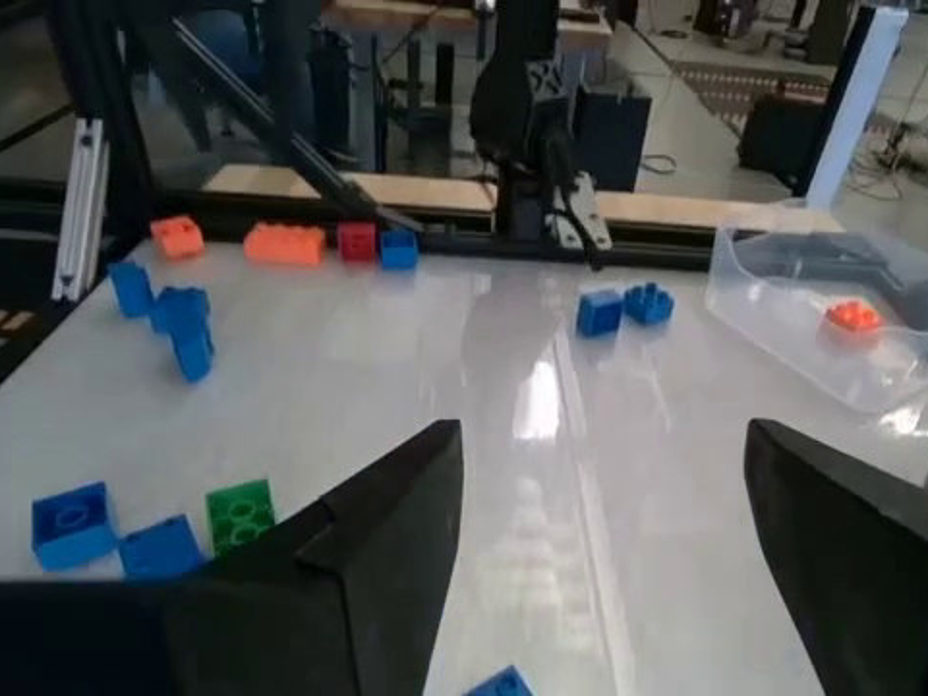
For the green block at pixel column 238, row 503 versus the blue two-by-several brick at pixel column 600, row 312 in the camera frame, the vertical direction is down.
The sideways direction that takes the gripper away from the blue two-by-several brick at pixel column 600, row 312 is left.
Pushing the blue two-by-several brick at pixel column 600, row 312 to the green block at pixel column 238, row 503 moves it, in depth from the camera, closer
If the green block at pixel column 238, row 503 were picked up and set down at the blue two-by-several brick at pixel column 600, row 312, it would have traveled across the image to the right.
